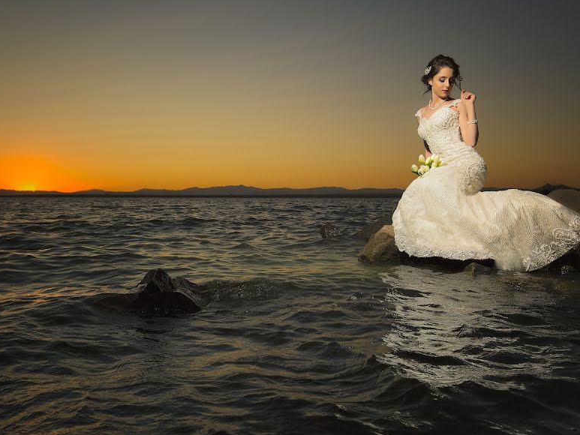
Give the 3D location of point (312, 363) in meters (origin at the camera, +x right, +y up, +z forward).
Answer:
(0.20, -1.28, 3.83)

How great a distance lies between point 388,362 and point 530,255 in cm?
551

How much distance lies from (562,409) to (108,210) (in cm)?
4639

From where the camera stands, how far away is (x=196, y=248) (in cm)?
1270

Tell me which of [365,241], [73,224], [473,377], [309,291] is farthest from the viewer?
[73,224]

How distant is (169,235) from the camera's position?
17100 mm

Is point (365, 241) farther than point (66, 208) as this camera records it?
No

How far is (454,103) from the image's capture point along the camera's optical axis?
8.88 metres

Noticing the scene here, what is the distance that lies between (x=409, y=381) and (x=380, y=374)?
0.26 metres

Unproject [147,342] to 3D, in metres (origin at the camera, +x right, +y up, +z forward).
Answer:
(-1.46, -1.28, 4.50)

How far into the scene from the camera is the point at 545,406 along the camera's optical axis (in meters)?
2.91

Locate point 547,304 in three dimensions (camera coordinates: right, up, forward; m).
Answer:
(3.32, -1.13, 5.62)

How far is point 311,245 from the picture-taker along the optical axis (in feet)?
43.6

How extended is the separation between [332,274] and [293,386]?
5089 millimetres

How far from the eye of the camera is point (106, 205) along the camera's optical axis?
64.5 m

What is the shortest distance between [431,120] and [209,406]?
7651mm

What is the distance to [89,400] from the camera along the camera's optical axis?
10.3 ft

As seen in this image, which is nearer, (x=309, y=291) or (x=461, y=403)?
(x=461, y=403)

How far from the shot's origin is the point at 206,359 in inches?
157

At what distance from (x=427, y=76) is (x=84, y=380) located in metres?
8.52

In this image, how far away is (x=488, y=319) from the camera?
16.3 ft

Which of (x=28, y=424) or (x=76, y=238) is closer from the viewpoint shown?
(x=28, y=424)

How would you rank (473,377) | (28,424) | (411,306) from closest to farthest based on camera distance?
(28,424) → (473,377) → (411,306)
